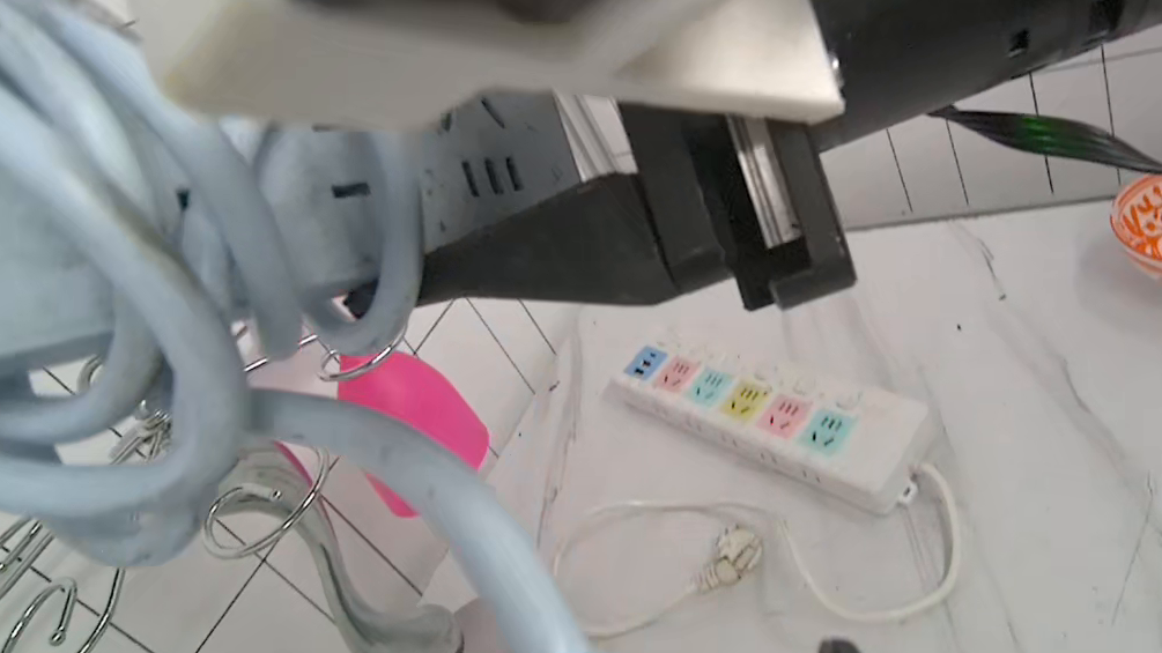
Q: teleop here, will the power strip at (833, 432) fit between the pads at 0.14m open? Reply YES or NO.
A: YES.
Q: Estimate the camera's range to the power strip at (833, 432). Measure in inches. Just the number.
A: 22.2
